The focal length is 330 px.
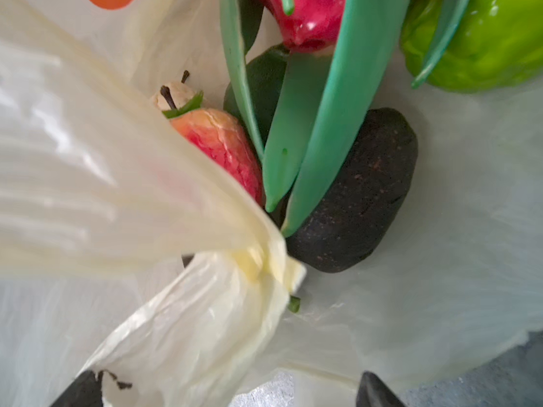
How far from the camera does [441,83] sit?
164 millimetres

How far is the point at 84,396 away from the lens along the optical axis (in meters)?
0.080

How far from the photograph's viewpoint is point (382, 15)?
0.098 meters

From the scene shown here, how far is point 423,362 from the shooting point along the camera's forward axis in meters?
0.188

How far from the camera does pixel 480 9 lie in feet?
0.438

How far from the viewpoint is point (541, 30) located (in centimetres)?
13.5

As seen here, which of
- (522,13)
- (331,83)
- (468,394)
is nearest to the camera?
(331,83)

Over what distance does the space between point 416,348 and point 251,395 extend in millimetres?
101

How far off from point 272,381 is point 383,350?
6.8cm

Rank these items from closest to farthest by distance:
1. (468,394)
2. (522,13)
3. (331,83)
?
(331,83)
(522,13)
(468,394)

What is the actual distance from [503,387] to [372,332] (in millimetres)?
62

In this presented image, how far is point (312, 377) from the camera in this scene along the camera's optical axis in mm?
202

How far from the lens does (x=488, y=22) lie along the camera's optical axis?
5.32 inches

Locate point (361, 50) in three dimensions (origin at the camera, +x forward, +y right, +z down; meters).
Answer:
(0.095, 0.025, -0.041)

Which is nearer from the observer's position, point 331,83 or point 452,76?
point 331,83

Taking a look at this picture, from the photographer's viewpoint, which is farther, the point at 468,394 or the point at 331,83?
the point at 468,394

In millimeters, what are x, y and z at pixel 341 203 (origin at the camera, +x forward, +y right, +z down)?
(147, 29, 0)

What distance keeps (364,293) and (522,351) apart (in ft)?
0.248

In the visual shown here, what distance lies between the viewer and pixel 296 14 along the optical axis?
114 mm

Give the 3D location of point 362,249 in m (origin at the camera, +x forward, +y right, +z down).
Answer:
(0.162, 0.042, 0.020)

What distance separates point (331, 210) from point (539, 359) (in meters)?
0.127

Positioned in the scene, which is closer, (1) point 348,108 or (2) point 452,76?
(1) point 348,108

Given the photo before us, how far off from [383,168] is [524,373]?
121 millimetres
